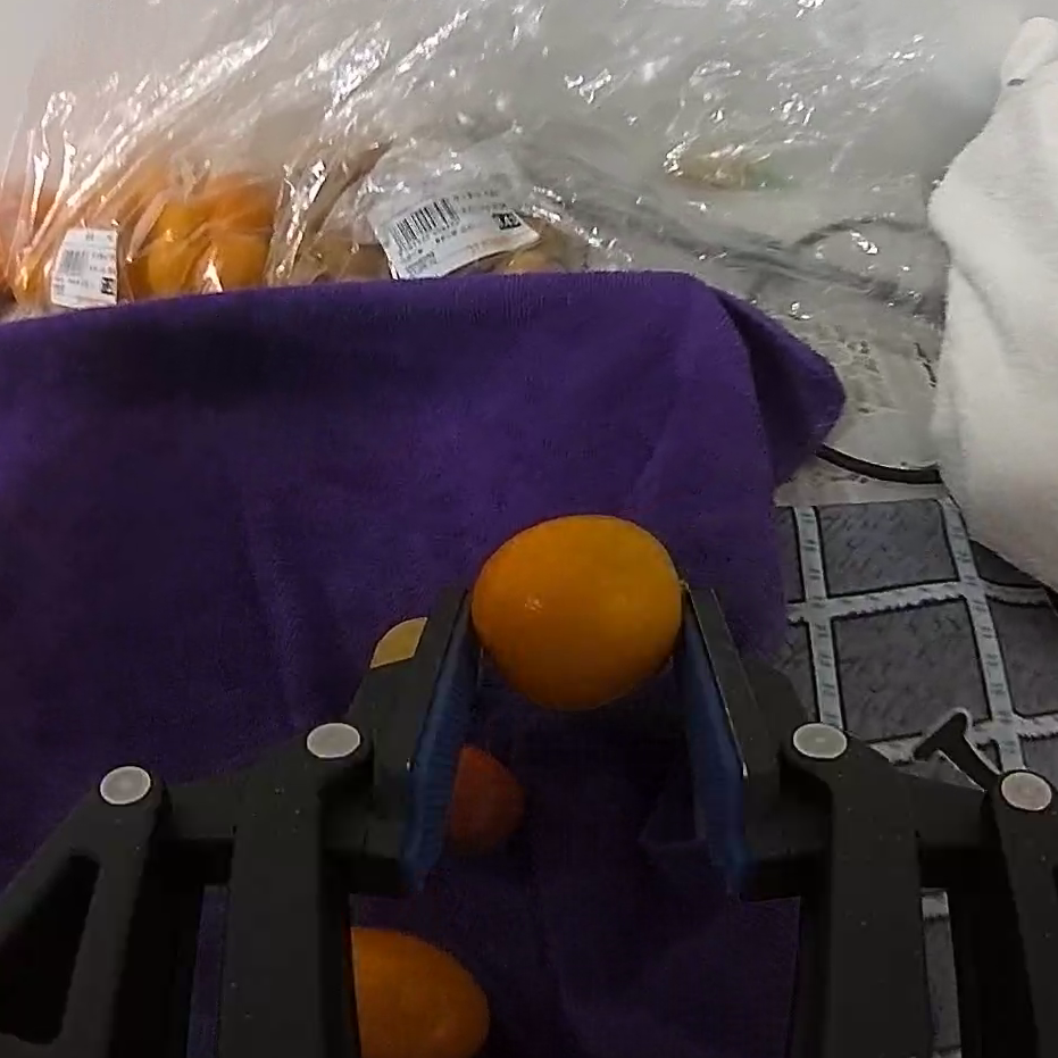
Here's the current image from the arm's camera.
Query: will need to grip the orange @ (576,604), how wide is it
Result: 3.3 cm
